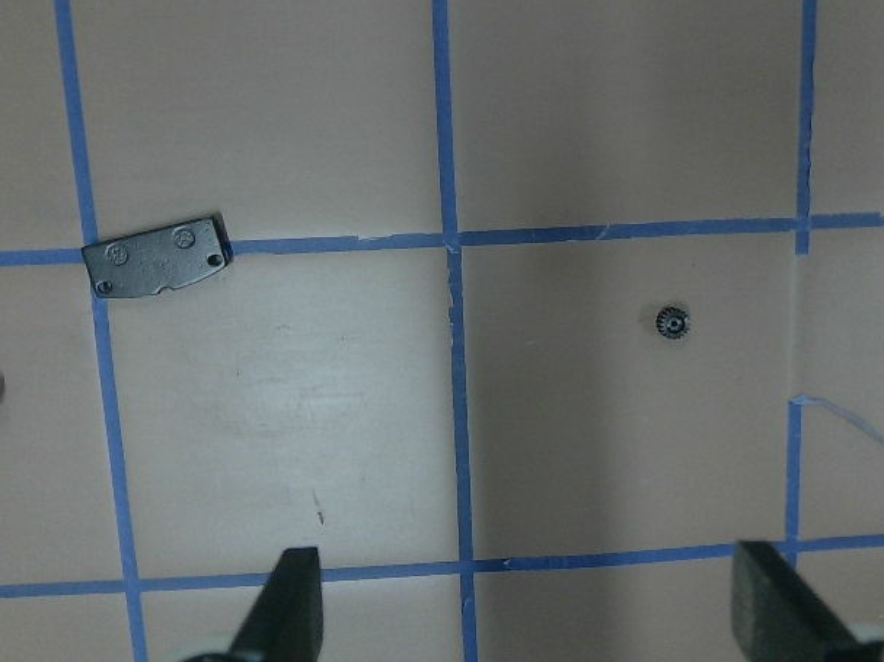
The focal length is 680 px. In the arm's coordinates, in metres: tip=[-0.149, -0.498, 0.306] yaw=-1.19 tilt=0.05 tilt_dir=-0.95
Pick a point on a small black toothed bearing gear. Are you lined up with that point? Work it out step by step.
Small black toothed bearing gear: pixel (672, 319)
Going straight down, the gripper lands at: (471, 352)
Gap right in the picture: about 0.139 m
Gap up in the picture: about 0.021 m
Picture right, in the arm's axes = (cos(yaw), sin(yaw)) = (cos(-1.19), sin(-1.19)) = (0.372, -0.928)
Picture up, in the arm's axes = (-sin(yaw), cos(yaw)) = (0.928, 0.372)
Move = gap right * picture right + gap up * picture up = 0.139 * (0.372, -0.928) + 0.021 * (0.928, 0.372) = (0.071, -0.121) m
Goal = tip + move = (-0.149, -0.498) + (0.071, -0.121) = (-0.078, -0.619) m
Length of the move = sqrt(0.071^2 + (-0.121)^2) = 0.140 m
Lined up (within 0.02 m)? 0.140 >= 0.02, so no
